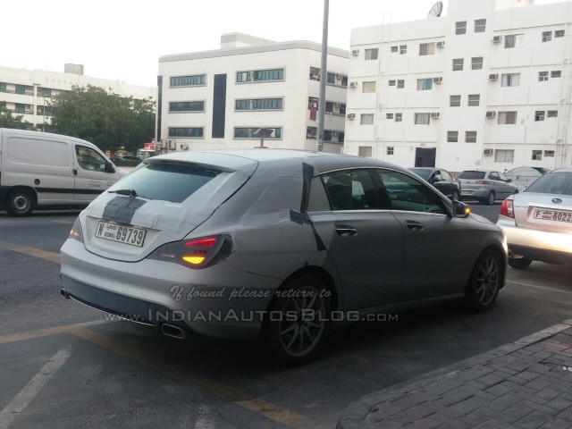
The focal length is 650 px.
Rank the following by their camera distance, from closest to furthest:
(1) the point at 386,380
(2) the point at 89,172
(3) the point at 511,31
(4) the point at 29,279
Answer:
(1) the point at 386,380 → (4) the point at 29,279 → (2) the point at 89,172 → (3) the point at 511,31

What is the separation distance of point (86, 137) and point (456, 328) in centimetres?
7717

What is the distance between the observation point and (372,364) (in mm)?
5090

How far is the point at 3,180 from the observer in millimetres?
13719

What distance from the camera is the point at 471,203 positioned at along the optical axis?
30.7 m

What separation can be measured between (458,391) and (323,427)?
3.18ft

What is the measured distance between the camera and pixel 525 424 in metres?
3.78

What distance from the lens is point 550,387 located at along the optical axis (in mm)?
4441

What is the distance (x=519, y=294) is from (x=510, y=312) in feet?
3.54

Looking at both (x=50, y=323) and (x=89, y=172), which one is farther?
(x=89, y=172)

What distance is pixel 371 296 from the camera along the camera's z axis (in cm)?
536

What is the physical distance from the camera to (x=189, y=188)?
4.75 m

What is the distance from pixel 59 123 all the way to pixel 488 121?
165 feet

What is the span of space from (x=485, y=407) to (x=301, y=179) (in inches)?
83.2

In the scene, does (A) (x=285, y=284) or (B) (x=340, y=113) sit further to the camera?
(B) (x=340, y=113)

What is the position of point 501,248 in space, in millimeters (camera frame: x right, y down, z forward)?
(2289, 355, 6910)

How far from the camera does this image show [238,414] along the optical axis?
13.2ft

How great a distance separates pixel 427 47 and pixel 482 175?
29303 mm

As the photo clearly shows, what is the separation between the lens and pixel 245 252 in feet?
14.5

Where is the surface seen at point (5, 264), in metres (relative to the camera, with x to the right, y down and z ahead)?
(-3.65, 0.66, 8.48)

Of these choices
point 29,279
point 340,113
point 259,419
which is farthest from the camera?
point 340,113

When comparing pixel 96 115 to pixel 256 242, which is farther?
pixel 96 115

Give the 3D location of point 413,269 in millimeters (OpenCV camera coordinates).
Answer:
(1122, 484, 5738)
